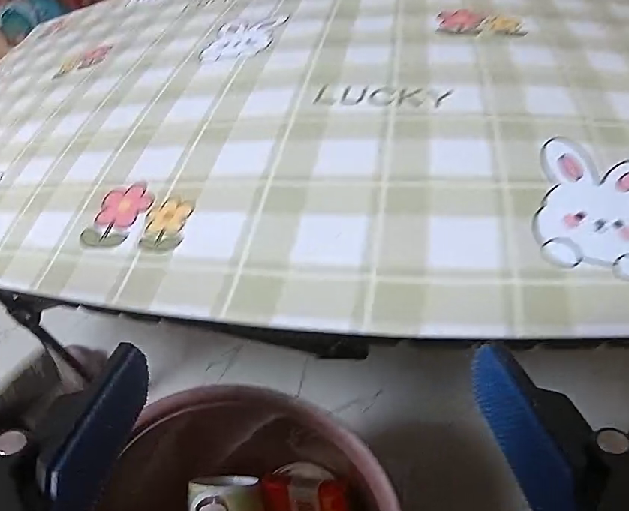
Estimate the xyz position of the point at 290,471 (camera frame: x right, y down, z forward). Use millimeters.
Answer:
(-25, 228, 449)

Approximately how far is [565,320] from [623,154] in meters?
0.13

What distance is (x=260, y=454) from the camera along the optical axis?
1.472ft

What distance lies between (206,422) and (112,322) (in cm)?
56.2

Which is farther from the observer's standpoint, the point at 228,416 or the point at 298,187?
the point at 228,416

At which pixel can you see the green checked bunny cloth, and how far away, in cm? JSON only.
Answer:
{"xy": [386, 164], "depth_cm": 25.6}

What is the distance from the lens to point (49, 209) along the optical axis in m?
0.29

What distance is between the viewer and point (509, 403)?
3.69 inches

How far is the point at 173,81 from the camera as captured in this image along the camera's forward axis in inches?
14.73

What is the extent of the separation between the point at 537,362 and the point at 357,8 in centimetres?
56.1

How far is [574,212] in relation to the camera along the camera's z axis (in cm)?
21.0

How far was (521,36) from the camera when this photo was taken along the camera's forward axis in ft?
1.07

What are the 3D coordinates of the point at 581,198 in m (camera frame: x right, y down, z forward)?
(0.141, -0.028, 0.215)

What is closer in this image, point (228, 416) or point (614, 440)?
point (614, 440)

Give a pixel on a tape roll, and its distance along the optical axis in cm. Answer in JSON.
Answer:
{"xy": [221, 506], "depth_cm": 38.4}

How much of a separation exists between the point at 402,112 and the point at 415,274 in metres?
0.13

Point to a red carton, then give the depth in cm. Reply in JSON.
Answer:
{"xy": [307, 503], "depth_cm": 39.5}

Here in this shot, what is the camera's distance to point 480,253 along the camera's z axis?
0.681 feet

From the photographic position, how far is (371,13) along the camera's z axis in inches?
15.32

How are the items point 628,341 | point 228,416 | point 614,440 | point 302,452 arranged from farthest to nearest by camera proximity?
point 302,452, point 228,416, point 628,341, point 614,440
